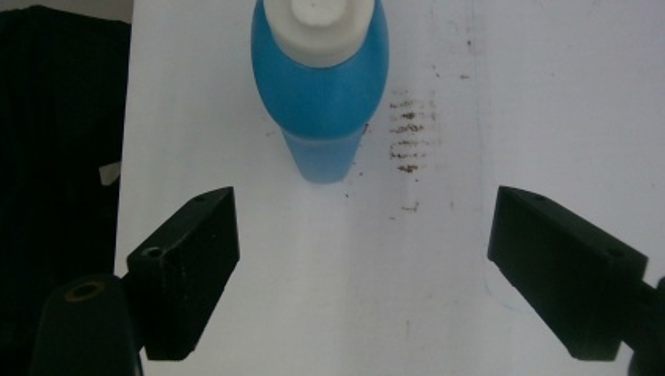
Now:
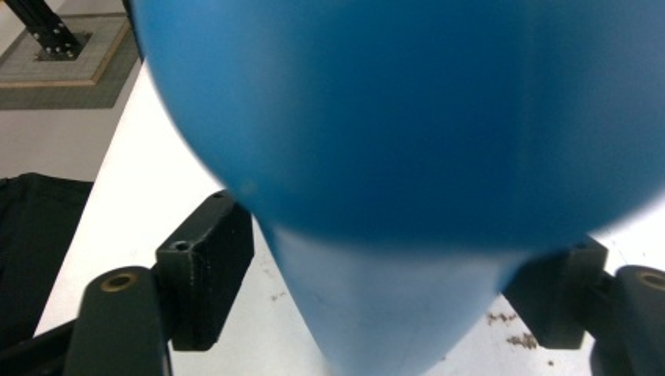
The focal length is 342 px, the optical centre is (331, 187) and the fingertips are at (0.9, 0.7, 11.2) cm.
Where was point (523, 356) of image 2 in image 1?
[404, 176]
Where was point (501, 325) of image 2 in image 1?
[397, 160]
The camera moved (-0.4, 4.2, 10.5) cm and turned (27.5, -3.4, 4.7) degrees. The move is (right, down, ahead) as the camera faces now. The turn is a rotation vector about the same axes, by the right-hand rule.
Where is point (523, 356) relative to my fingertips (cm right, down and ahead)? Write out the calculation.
Match in image 1: (404, 176)
Lens distortion: small
With the camera's turn undone = (404, 176) rotated by (-27.5, 3.4, -4.7) degrees = (441, 344)
Shift in x = 441 − 523 = -82 px
Pixels from centre = 441 − 331 = 110 px
Depth = (focal length × move right − pixels from centre × move ahead) ÷ shift = (342 × (-0.4) − 110 × 10.5) ÷ (-82) = (-136.8 − 1155) ÷ (-82) = -1291.8 ÷ (-82) = 15.8 cm
Right of the camera ≈ 8.9 cm
Down from the camera ≈ 7.9 cm
Offset = (right, down, depth) − fingertips = (8.9, 7.9, 15.8) − (0.9, 0.7, 11.2) = (8.0, 7.2, 4.6) cm
Between the fingers? no
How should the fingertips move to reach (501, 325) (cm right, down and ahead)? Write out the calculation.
Match in image 1: (397, 160)
Lens distortion: small
With the camera's turn undone = (397, 160) rotated by (-27.5, 3.4, -4.7) degrees = (429, 326)
Shift in x = 429 − 501 = -72 px
Pixels from centre = 429 − 331 = 98 px
Depth = (focal length × move right − pixels from centre × move ahead) ÷ shift = (342 × (-0.4) − 98 × 10.5) ÷ (-72) = (-136.8 − 1029) ÷ (-72) = -1165.8 ÷ (-72) = 16.2 cm
Right of the camera = (x − centre x) × depth ÷ focal length = (501 − 331) × 16.2 ÷ 342 = 8.1 cm
Down from the camera = (y − centre y) × depth ÷ focal length = (325 − 187) × 16.2 ÷ 342 = 6.5 cm
Offset = (right, down, depth) − fingertips = (8.1, 6.5, 16.2) − (0.9, 0.7, 11.2) = (7.2, 5.8, 5.0) cm
Between the fingers? no
